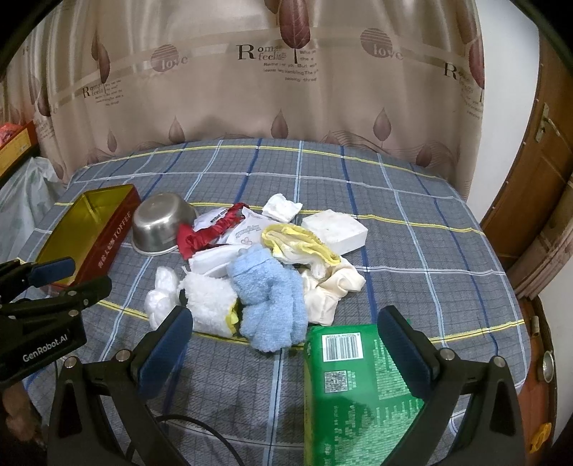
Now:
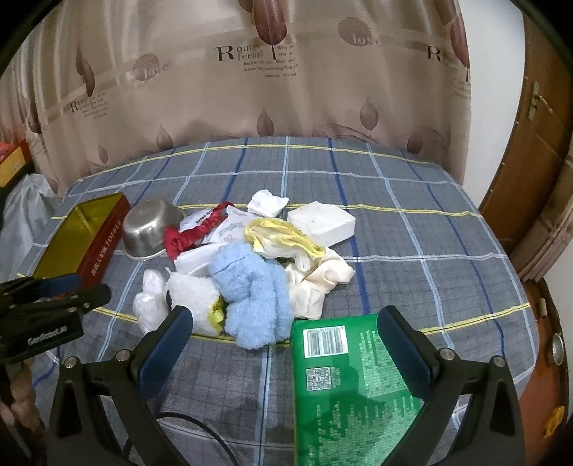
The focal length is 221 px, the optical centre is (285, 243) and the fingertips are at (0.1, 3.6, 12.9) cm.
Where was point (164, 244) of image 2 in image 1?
[176, 241]
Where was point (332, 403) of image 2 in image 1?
[348, 404]
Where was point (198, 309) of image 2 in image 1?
[216, 311]
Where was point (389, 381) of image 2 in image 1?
[399, 385]
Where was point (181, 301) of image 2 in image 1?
[199, 301]
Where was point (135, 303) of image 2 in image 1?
[147, 300]
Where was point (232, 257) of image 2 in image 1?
[254, 261]
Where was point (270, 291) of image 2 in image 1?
[289, 297]
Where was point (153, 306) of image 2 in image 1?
[167, 304]
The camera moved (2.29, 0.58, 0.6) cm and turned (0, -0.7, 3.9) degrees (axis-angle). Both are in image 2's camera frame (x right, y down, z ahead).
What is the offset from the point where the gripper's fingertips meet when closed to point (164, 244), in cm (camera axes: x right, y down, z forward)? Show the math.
Match in image 1: (176, 241)
Lens distortion: too large to triangulate
Depth by eye: about 28.2 cm
Right of the camera: about -17.2 cm
Down from the camera: about 0.1 cm
Offset = (right, down, depth) - fingertips = (-17.2, 0.1, 28.2) - (0.1, 3.6, 12.9) = (-17.3, -3.5, 15.3) cm
Between the fingers? no
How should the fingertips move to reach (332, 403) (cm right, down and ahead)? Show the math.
Match in image 1: (348, 404)
Lens distortion: too large to triangulate
Depth by eye: about 11.5 cm
Right of the camera: about 3.1 cm
Down from the camera: about 10.5 cm
Offset = (right, down, depth) - fingertips = (3.1, 10.5, 11.5) - (0.1, 3.6, 12.9) = (3.0, 6.9, -1.4) cm
Between the fingers? no
